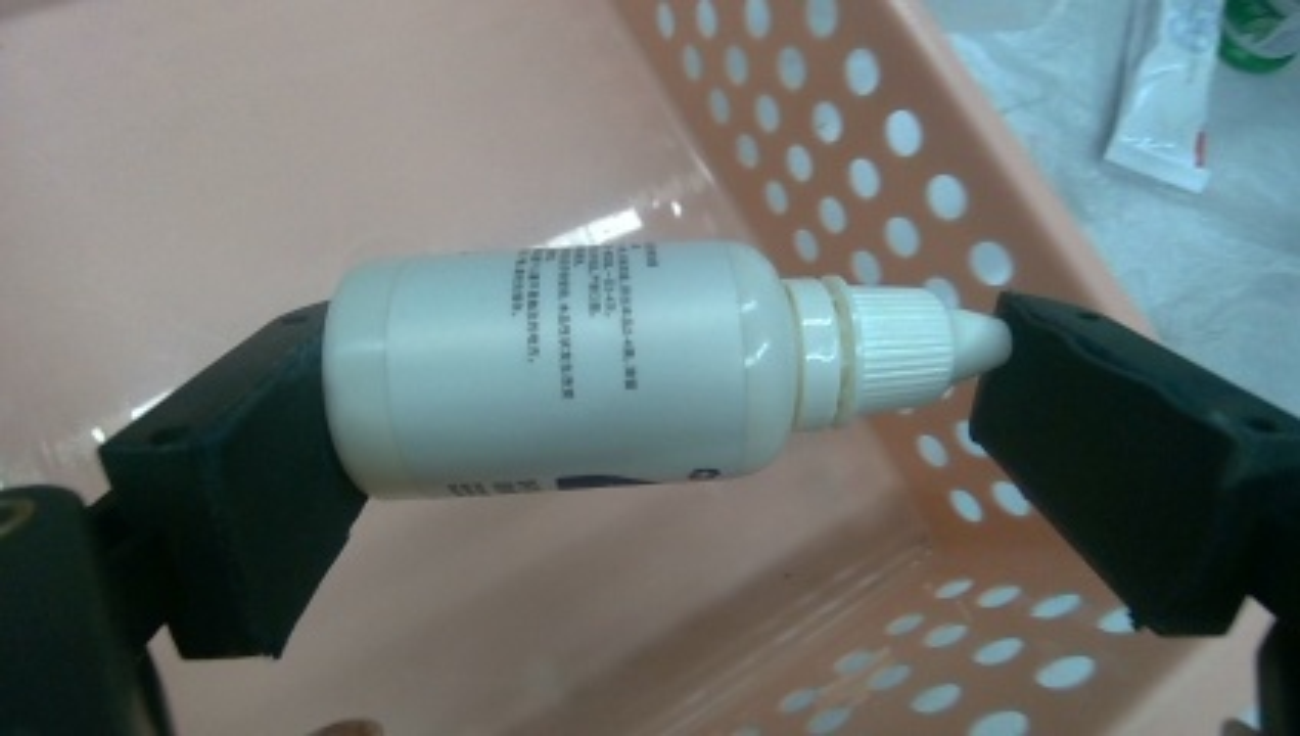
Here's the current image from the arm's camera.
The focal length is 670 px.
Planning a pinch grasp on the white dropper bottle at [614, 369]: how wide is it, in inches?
1.1 inches.

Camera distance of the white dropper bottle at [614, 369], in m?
0.068 metres.

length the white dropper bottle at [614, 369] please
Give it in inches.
3.0 inches.

